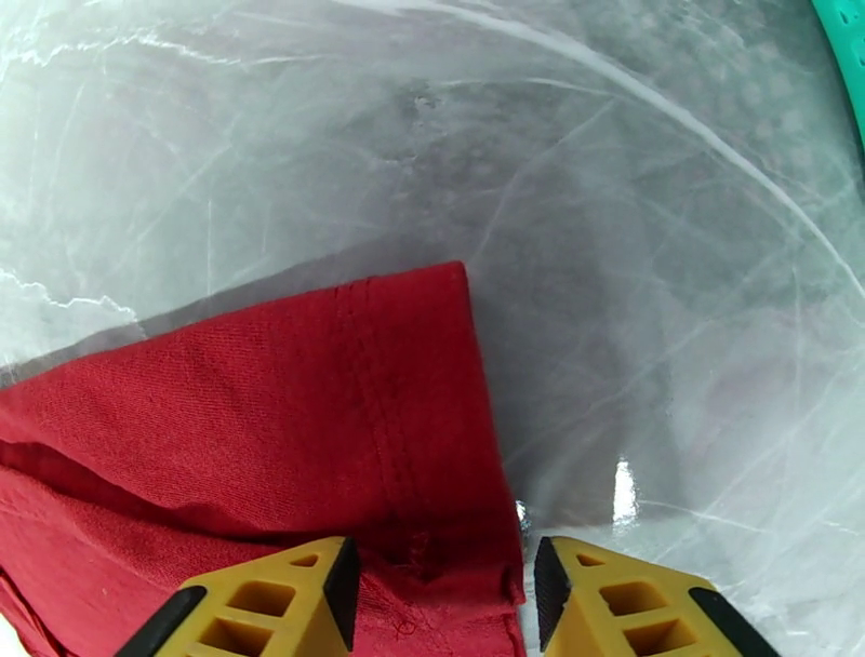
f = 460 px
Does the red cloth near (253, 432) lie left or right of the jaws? Left, that's it.
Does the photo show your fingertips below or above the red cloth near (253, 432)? The fingertips appear below the red cloth near (253, 432) in the photo.
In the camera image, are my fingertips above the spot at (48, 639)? Yes.
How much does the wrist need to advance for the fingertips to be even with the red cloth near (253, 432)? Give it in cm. 1.4 cm.
